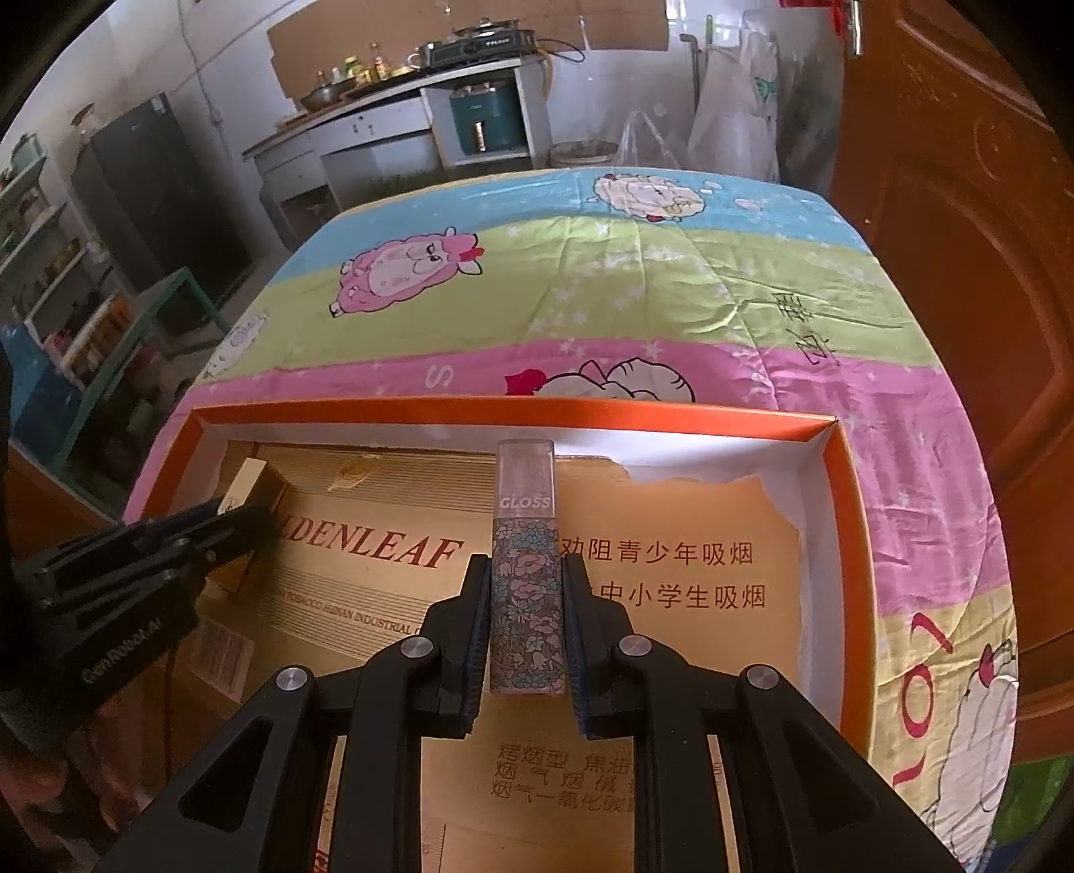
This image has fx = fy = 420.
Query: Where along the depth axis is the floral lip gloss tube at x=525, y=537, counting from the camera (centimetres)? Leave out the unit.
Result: 12.1
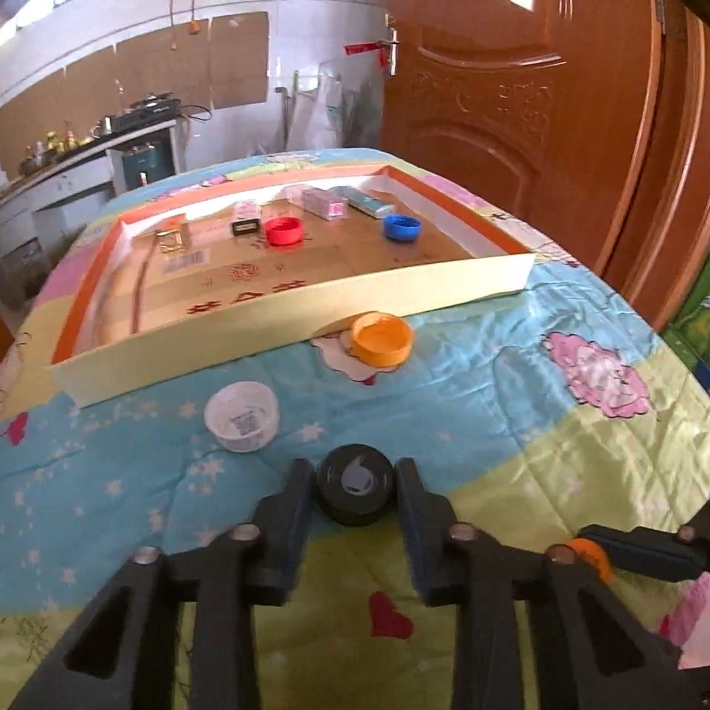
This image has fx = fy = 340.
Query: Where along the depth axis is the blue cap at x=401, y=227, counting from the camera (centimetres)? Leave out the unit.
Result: 23.5
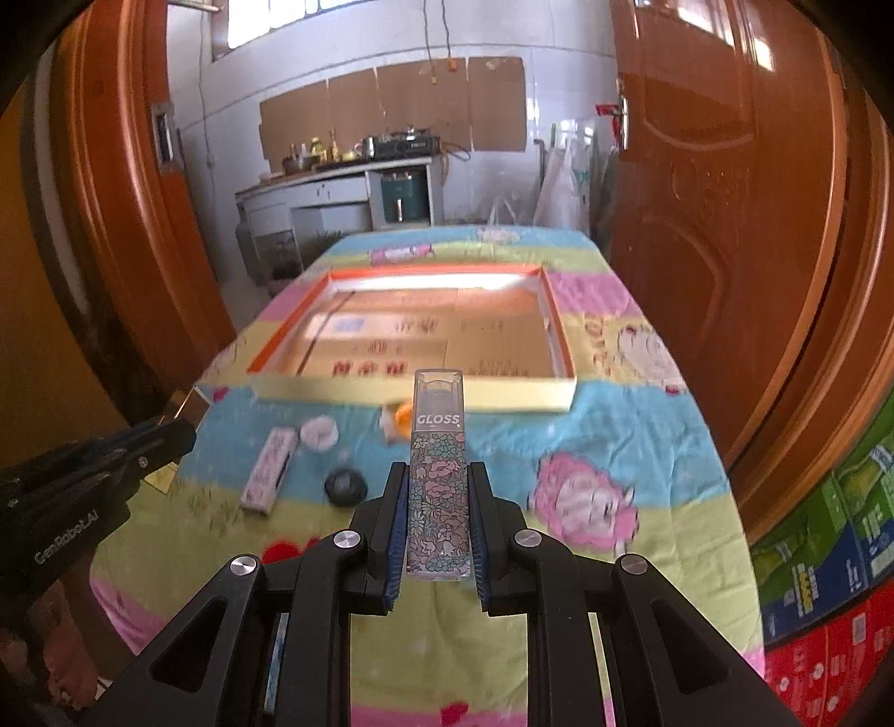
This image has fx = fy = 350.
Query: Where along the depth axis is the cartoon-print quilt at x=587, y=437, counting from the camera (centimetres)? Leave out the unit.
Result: 25.1
